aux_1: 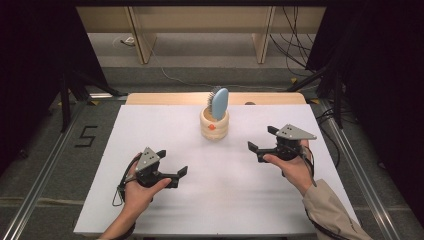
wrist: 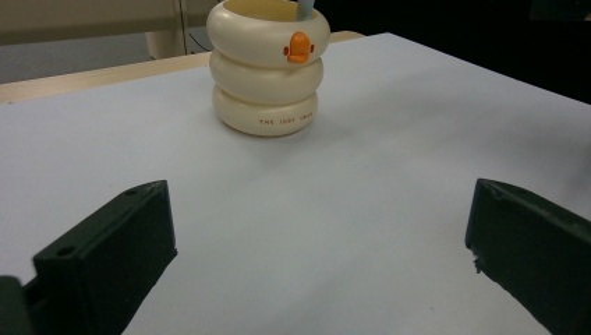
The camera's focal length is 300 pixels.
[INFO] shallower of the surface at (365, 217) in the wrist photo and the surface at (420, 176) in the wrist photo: The surface at (365, 217) in the wrist photo
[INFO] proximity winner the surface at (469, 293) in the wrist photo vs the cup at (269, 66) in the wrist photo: The surface at (469, 293) in the wrist photo
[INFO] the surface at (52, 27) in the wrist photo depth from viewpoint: 131cm
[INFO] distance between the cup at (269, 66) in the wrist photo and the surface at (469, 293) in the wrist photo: 21cm
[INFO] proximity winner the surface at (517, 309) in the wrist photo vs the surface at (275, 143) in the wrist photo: The surface at (517, 309) in the wrist photo
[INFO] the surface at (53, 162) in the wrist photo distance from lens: 23cm
